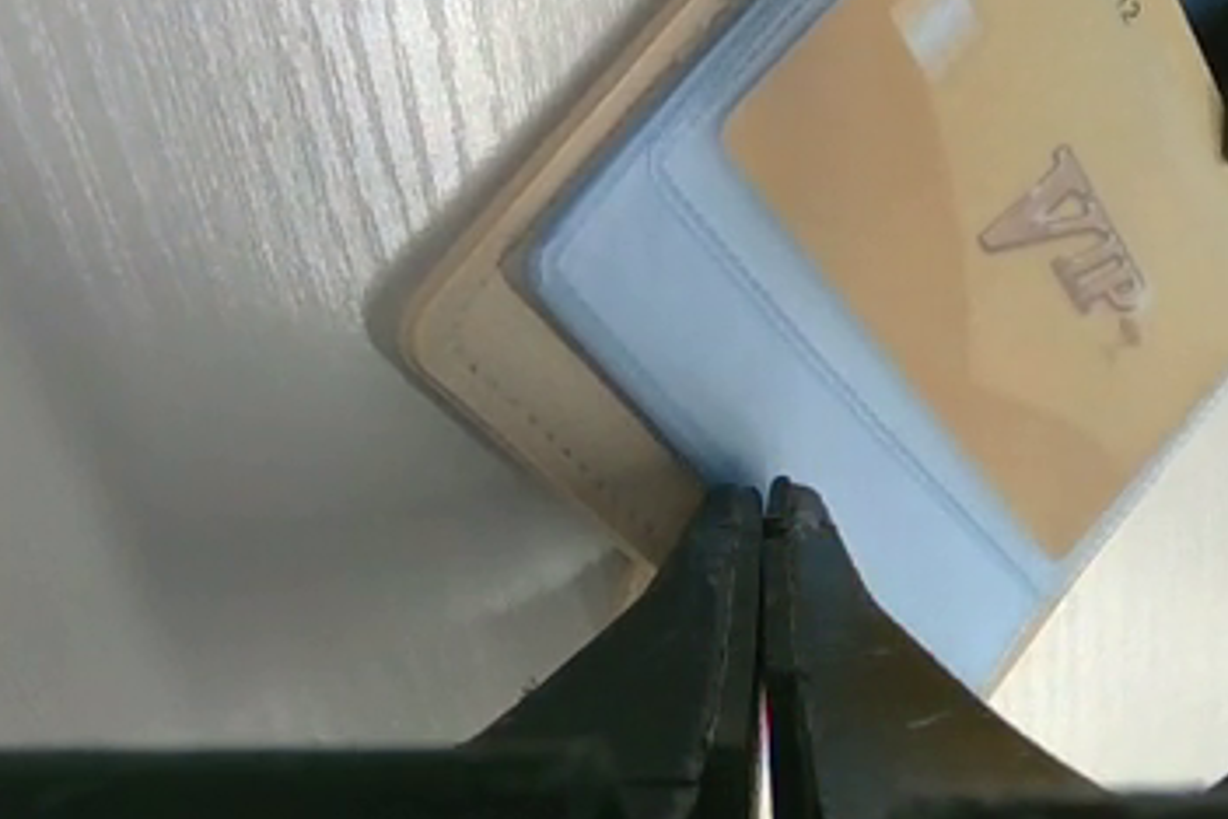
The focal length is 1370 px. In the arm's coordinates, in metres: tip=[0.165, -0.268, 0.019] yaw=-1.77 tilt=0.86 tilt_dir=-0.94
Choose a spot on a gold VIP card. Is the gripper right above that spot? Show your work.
Gold VIP card: at (1023, 225)
Spot straight below the gripper: (715, 495)
Offset right in the picture ≈ 0.036 m
Offset up in the picture ≈ 0.029 m
Picture right, in the arm's axes = (cos(yaw), sin(yaw)) = (cos(-1.77), sin(-1.77)) = (-0.198, -0.980)
Picture up, in the arm's axes = (-sin(yaw), cos(yaw)) = (0.980, -0.198)
Move = offset right · picture right + offset up · picture up = 0.036 · (-0.198, -0.980) + 0.029 · (0.980, -0.198) = (0.021, -0.041) m
Goal = tip + move = (0.165, -0.268) + (0.021, -0.041) = (0.186, -0.309) m
Length of the move = √(0.021² + (-0.041)²) = 0.046 m
Lined up (within 0.02 m)? 0.046 ≥ 0.02, so no
